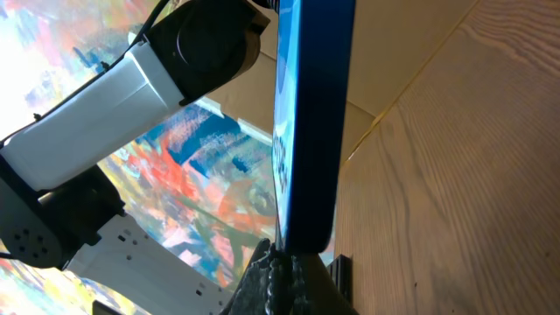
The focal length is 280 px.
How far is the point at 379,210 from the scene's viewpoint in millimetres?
509

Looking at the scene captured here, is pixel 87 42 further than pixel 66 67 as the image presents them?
No

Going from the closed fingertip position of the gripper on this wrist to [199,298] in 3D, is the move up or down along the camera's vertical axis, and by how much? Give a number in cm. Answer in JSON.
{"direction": "down", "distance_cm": 12.4}

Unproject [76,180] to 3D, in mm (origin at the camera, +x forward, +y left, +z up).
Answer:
(284, 202, -25)

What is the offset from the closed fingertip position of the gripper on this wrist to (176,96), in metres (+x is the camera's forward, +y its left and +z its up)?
(0.108, 0.072, 0.077)

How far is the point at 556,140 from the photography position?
267 millimetres

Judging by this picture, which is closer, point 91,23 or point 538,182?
point 538,182

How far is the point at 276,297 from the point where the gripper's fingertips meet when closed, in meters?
0.035

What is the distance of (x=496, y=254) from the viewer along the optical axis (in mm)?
265

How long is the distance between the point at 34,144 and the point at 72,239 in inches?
3.73

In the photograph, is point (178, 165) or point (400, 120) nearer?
point (400, 120)

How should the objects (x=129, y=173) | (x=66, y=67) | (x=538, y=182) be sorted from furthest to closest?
(x=129, y=173)
(x=66, y=67)
(x=538, y=182)

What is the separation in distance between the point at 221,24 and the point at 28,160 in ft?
0.665

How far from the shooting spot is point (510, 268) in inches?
9.74

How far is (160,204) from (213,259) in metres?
0.340

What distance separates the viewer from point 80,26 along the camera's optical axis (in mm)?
796

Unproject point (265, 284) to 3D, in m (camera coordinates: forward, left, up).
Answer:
(0.065, 0.003, -0.030)

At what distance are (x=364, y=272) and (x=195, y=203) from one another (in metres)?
0.756

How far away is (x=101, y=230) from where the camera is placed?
0.286 m

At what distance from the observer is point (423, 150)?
472mm

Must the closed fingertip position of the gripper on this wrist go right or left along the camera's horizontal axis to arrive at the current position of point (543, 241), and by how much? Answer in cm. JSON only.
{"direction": "right", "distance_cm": 22.1}

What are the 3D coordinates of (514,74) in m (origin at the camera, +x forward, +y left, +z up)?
(0.362, -0.305, 0.105)

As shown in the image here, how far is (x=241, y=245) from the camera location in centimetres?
114.3

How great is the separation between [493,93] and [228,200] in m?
0.828

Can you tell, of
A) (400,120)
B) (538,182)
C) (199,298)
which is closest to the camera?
(538,182)

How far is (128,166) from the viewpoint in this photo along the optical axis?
1030 millimetres

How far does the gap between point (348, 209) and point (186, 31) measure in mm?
541
